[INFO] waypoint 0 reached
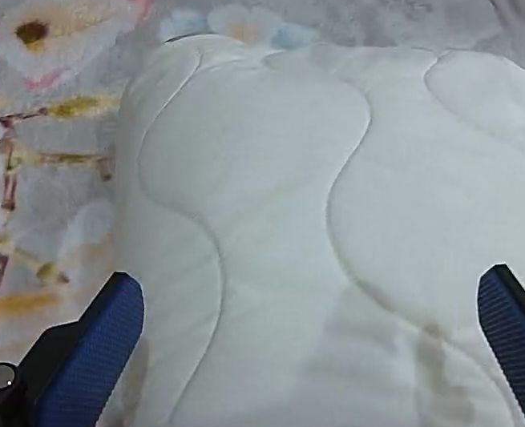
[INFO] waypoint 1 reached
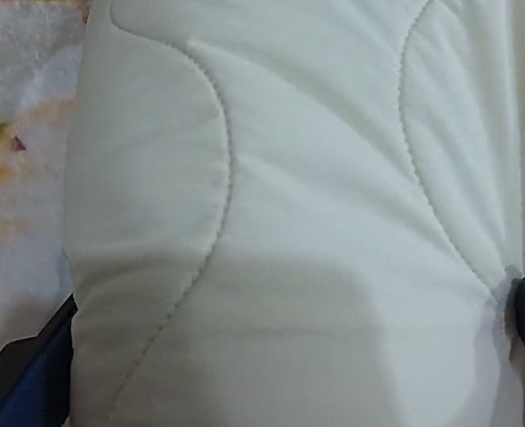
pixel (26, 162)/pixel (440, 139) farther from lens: Pixel (26, 162).
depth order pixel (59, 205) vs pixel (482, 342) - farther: Pixel (59, 205).
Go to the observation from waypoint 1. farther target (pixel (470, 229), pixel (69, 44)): Pixel (69, 44).
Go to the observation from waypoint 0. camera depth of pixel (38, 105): 40 cm.
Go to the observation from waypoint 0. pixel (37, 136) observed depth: 38 cm.
